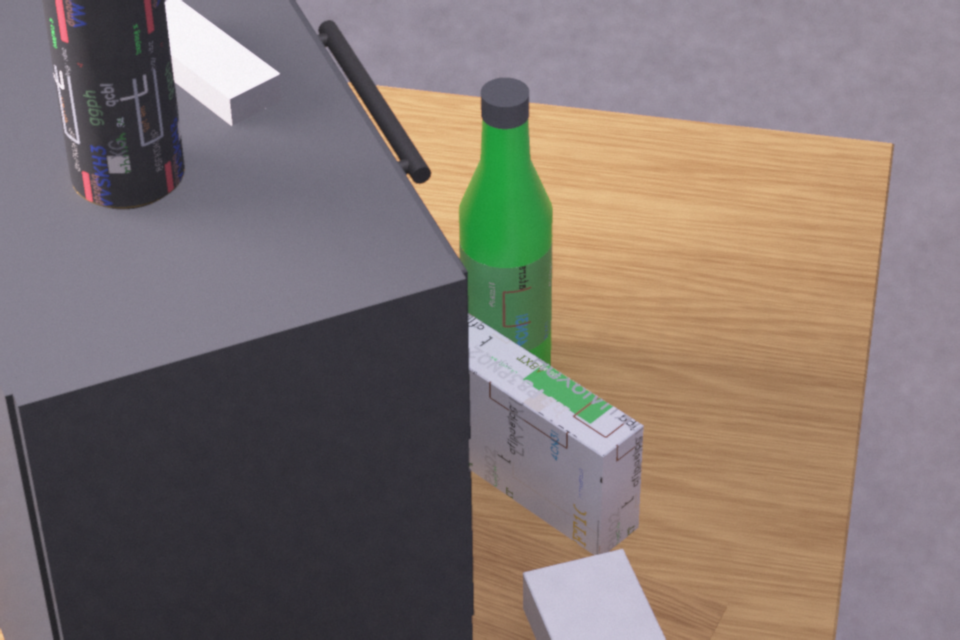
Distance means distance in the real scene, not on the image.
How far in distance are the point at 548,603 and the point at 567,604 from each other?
11 millimetres

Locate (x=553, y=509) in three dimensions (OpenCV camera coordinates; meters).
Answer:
(0.046, 0.118, 1.516)

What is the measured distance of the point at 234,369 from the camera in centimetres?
106.0

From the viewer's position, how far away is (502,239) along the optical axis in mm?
1522

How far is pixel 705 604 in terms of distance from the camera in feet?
4.854

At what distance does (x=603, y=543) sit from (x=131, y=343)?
0.518 metres

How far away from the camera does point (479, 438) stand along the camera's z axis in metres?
1.537

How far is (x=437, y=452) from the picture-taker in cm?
114.6

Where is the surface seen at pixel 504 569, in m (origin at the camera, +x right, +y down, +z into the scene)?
(0.015, 0.154, 1.502)

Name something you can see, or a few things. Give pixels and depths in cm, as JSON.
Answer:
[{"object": "box", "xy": [552, 443], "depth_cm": 147.8}, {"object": "block", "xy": [218, 67], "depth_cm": 117.3}]

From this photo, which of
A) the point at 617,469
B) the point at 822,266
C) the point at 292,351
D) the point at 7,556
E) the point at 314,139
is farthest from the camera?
the point at 822,266

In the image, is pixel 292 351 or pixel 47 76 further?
pixel 47 76

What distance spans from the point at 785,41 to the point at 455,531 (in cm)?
194.4

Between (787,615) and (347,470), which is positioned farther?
(787,615)

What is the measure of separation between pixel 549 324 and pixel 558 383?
11.1 cm

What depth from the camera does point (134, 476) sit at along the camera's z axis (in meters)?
1.077

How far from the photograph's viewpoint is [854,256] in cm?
171.8

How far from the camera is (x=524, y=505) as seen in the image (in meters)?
1.539
